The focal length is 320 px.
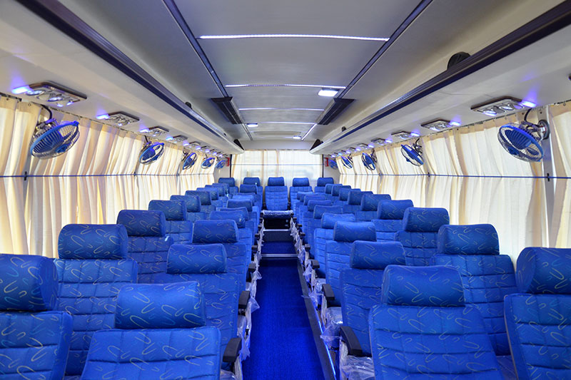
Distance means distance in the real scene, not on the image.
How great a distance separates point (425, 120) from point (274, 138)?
929cm

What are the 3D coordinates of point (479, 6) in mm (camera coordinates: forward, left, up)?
(2631, -1599, 1508)

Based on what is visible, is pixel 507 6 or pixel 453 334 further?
pixel 507 6

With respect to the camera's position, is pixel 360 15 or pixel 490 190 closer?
pixel 360 15

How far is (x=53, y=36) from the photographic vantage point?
5.79 feet

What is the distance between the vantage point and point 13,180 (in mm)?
3201

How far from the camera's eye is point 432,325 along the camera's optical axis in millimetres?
2047

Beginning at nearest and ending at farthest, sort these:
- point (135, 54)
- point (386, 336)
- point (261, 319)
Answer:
point (386, 336)
point (135, 54)
point (261, 319)

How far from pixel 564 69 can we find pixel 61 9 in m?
3.10

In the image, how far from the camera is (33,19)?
61.4 inches

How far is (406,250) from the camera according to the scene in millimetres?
4023

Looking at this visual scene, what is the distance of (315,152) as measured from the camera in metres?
11.8

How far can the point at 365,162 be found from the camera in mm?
9766

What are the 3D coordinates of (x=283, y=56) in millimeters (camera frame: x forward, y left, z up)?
(3838, 30, 1601)

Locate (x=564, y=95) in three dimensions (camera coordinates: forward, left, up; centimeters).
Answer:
(280, -245, 83)

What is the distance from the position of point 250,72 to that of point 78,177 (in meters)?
2.79

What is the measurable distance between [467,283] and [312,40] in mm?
2867

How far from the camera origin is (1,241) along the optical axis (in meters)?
3.02

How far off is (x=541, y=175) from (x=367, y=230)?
1931 mm

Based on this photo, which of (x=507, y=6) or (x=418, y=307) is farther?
(x=507, y=6)

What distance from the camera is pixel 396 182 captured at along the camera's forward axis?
823 centimetres

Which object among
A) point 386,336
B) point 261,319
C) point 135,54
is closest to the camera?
point 386,336

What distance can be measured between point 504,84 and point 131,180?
612 cm
